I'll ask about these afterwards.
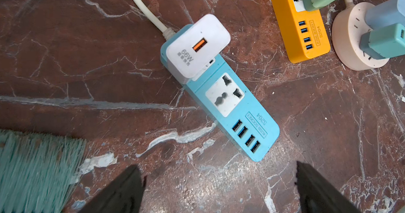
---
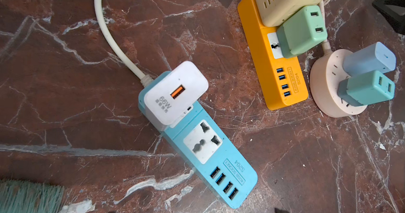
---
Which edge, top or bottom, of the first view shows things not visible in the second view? Bottom
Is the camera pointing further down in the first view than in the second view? Yes
